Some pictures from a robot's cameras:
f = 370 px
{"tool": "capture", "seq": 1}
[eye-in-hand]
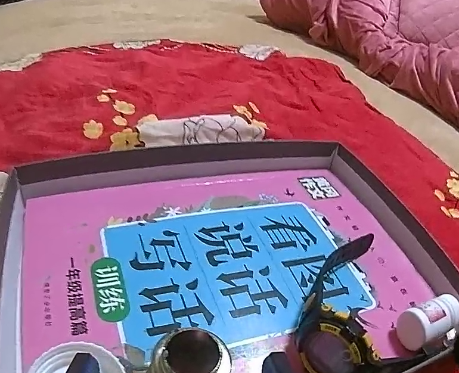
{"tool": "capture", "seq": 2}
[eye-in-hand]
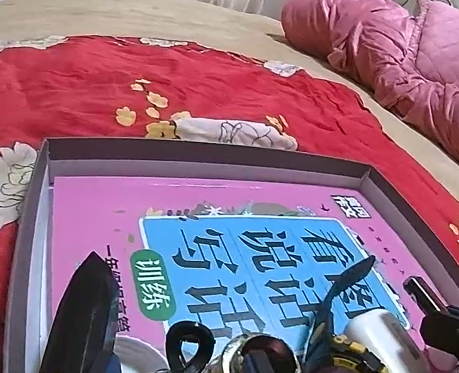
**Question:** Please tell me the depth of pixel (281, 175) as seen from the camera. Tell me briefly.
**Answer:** Somewhere near 324 millimeters.

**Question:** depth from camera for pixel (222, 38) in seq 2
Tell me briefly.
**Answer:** Roughly 885 millimeters.

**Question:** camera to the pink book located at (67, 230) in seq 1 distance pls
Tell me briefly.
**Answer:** Maybe 242 millimeters.

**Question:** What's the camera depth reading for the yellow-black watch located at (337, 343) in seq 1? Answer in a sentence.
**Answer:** The camera is 162 millimeters from the yellow-black watch located at (337, 343) in seq 1.

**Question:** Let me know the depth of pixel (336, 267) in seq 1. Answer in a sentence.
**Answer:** The depth is 249 millimeters.

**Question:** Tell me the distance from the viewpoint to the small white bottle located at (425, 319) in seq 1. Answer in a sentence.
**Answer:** It's 189 millimeters away.

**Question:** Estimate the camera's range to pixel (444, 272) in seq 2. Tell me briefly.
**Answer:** Maybe 262 millimeters.

